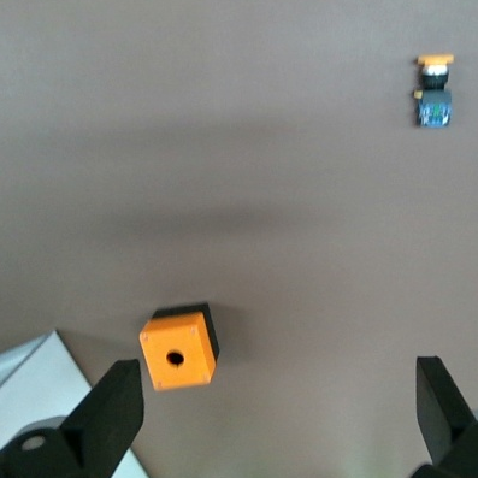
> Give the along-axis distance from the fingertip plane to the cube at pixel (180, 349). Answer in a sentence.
To be level with the cube at pixel (180, 349), the gripper must still advance 37.7 cm.
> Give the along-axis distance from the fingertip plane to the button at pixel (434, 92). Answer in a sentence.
To be level with the button at pixel (434, 92), the gripper must still advance 37.2 cm.
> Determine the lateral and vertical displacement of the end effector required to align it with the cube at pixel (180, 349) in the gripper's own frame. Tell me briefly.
Go 14.2 cm to the left and 16.8 cm down.
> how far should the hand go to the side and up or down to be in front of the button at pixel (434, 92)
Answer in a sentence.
Relative to where the gripper currently aims, the button at pixel (434, 92) lies 15.3 cm to the right and 13.5 cm up.
